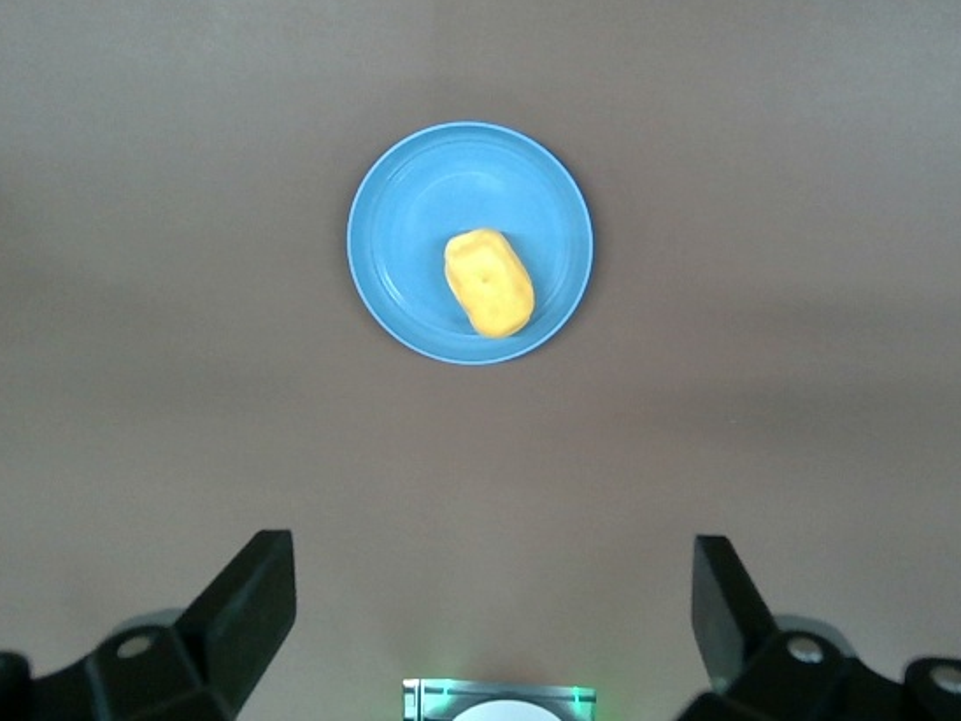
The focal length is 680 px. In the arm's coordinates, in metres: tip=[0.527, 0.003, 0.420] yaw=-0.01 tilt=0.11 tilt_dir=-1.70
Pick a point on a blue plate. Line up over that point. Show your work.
Blue plate: pixel (456, 178)
Where the gripper would land: (532, 264)
Gap right in the image ≈ -0.062 m
Gap up in the image ≈ 0.070 m
Image right, in the arm's axes = (cos(yaw), sin(yaw)) = (cos(-0.01), sin(-0.01)) = (1.000, -0.010)
Image up, in the arm's axes = (-sin(yaw), cos(yaw)) = (0.010, 1.000)
Move = gap right · image right + gap up · image up = -0.062 · (1.000, -0.010) + 0.070 · (0.010, 1.000) = (-0.061, 0.071) m
Goal = tip + move = (0.527, 0.003) + (-0.061, 0.071) = (0.466, 0.074) m
Length of the move = √((-0.061)² + 0.071²) = 0.094 m
Lined up to begin with (within 0.02 m)? 0.094 ≥ 0.02, so no
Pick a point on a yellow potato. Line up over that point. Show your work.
Yellow potato: pixel (488, 278)
Where the gripper would land: (532, 264)
Gap right in the image ≈ -0.034 m
Gap up in the image ≈ -0.004 m
Image right, in the arm's axes = (cos(yaw), sin(yaw)) = (cos(-0.01), sin(-0.01)) = (1.000, -0.010)
Image up, in the arm's axes = (-sin(yaw), cos(yaw)) = (0.010, 1.000)
Move = gap right · image right + gap up · image up = -0.034 · (1.000, -0.010) + (-0.004) · (0.010, 1.000) = (-0.034, -0.004) m
Goal = tip + move = (0.527, 0.003) + (-0.034, -0.004) = (0.493, -0.001) m
Length of the move = √((-0.034)² + (-0.004)²) = 0.034 m
Lined up to begin with (within 0.02 m)? 0.034 ≥ 0.02, so no
